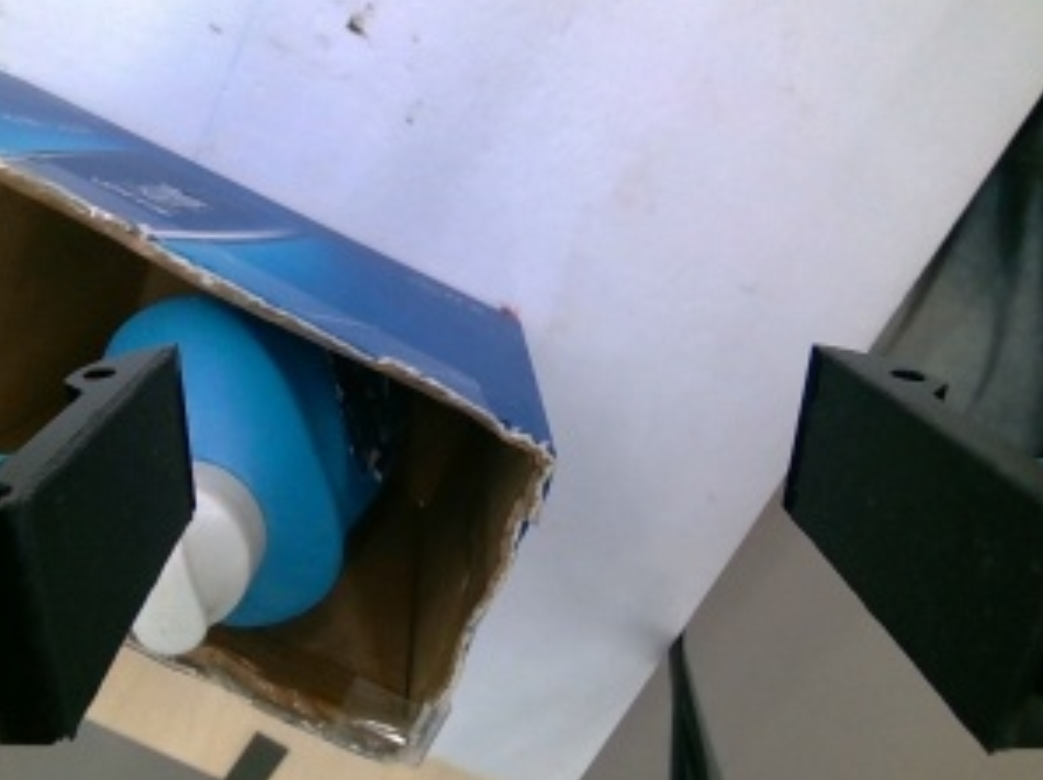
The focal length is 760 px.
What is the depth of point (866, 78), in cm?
30.4
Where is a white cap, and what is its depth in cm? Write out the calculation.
Location: (208, 571)
Edge pixels: (174, 653), (239, 479)
Apparent size = sqrt((239 - 174)^2 + (653 - 479)^2) = 186 px
Physical size: about 3.6 cm
Distance from the camera = focal length * physical size / apparent size = 760 * 3.6 / 186 = 14.7 cm
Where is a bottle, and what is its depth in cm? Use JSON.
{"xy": [285, 484], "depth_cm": 16.9}
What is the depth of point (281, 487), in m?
0.169
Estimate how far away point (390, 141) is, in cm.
31.9
